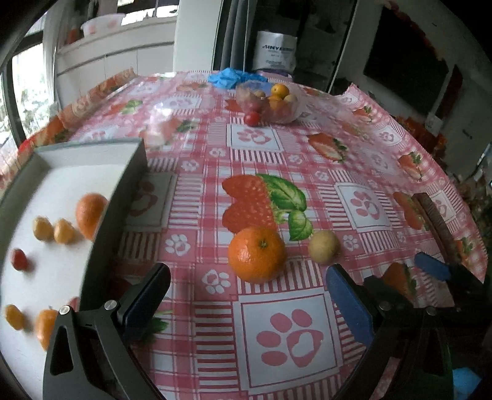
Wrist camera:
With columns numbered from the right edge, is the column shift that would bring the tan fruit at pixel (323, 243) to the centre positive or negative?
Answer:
positive
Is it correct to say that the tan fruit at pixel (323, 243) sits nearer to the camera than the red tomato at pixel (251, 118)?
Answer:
yes
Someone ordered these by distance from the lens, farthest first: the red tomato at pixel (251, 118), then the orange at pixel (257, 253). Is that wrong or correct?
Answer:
correct
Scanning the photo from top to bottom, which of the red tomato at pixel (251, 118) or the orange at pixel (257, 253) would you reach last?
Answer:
the orange
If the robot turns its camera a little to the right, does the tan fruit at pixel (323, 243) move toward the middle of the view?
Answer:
yes
